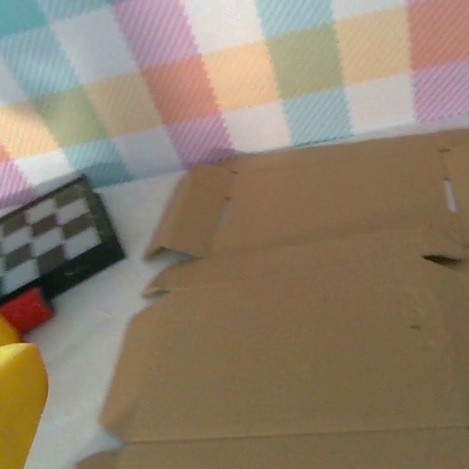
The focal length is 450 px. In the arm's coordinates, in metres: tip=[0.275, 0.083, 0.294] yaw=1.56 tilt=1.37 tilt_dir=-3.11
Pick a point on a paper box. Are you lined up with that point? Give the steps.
Paper box: at (322, 309)
Going straight down, the gripper lands: below the image
Gap right in the image ≈ -0.011 m
Gap up in the image ≈ 0.225 m
Image right, in the arm's axes = (cos(yaw), sin(yaw)) = (cos(1.56), sin(1.56)) = (0.011, 1.000)
Image up, in the arm's axes = (-sin(yaw), cos(yaw)) = (-1.000, 0.011)
Move = gap right · image right + gap up · image up = -0.011 · (0.011, 1.000) + 0.225 · (-1.000, 0.011) = (-0.225, -0.009) m
Target = tip + move = (0.275, 0.083) + (-0.225, -0.009) = (0.050, 0.074) m
Length of the move = √((-0.225)² + (-0.009)²) = 0.225 m
Lined up (within 0.02 m)? 0.225 ≥ 0.02, so no
